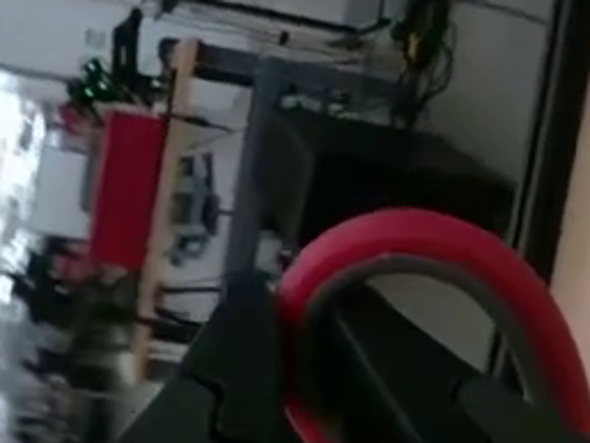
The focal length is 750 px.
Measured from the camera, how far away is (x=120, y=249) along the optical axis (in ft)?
8.77

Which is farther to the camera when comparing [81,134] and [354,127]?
[81,134]

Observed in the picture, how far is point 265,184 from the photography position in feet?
7.38

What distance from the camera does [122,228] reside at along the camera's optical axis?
2669 mm

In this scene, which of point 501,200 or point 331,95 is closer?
point 501,200

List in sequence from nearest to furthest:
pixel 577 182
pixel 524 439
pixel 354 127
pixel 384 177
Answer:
pixel 524 439
pixel 577 182
pixel 384 177
pixel 354 127

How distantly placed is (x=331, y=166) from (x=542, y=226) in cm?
145.3

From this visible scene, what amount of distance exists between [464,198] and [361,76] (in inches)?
39.07

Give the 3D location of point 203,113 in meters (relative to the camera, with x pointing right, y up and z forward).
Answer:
(-0.370, 0.431, 2.928)

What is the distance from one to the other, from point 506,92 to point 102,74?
163.3 cm

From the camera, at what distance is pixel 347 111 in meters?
2.81

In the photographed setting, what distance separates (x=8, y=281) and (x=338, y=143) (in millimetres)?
2149

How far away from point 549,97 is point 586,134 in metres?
0.03

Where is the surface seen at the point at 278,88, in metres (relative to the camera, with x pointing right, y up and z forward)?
(-0.064, 0.494, 2.732)

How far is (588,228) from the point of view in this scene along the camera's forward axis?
1.326 ft

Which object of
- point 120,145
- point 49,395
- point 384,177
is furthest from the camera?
point 49,395

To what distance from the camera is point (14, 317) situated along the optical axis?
350.7cm

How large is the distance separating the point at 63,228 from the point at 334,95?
1445 millimetres

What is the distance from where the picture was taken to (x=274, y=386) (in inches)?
2.86

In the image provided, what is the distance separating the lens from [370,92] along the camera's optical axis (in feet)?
9.26

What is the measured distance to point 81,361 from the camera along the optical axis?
3506mm

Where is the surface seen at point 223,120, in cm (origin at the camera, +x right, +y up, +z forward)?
(-29.1, 40.8, 296.2)

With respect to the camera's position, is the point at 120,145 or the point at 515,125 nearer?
the point at 515,125
